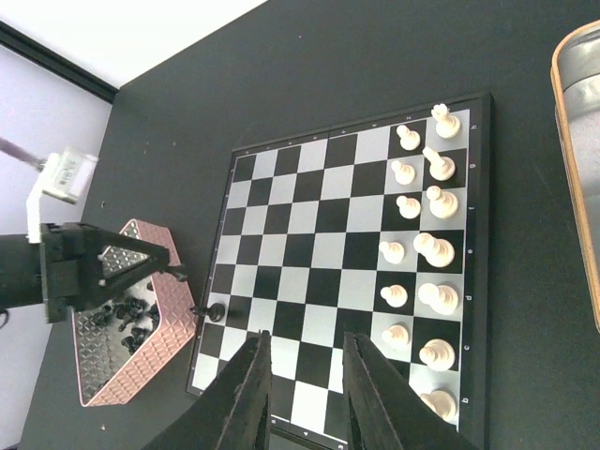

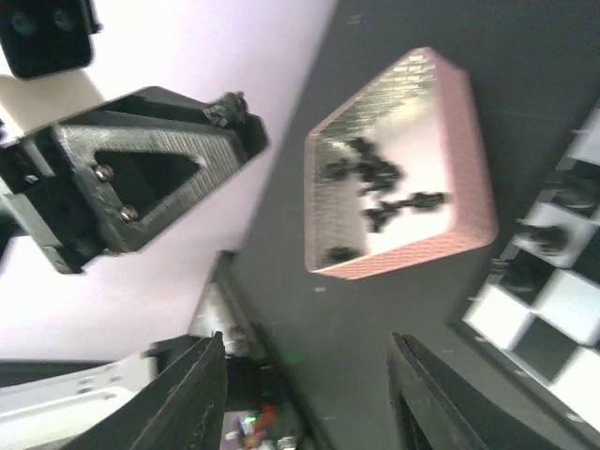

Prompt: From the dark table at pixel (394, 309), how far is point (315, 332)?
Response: 12.3 cm

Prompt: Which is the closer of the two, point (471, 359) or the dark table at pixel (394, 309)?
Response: point (471, 359)

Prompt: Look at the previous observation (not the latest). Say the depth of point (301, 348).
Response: 30.7 cm

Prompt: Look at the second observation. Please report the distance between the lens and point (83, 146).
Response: 15.3 cm

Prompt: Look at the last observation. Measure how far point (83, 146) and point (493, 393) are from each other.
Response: 28.7 cm

